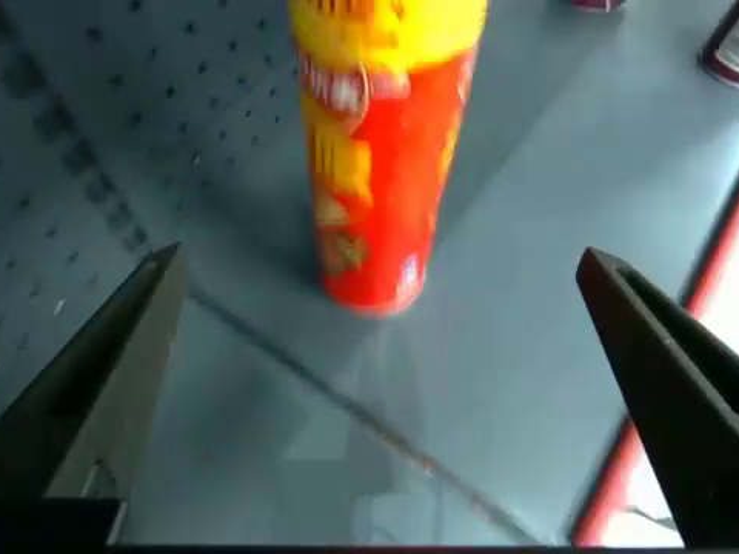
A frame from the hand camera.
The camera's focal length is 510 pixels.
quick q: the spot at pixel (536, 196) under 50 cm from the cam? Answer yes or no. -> Yes
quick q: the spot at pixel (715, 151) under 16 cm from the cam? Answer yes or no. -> No
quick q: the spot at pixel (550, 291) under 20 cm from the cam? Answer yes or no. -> No
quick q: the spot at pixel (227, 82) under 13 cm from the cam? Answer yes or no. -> No
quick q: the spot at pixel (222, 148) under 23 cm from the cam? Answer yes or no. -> No
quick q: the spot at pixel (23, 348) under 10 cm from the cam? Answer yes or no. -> No
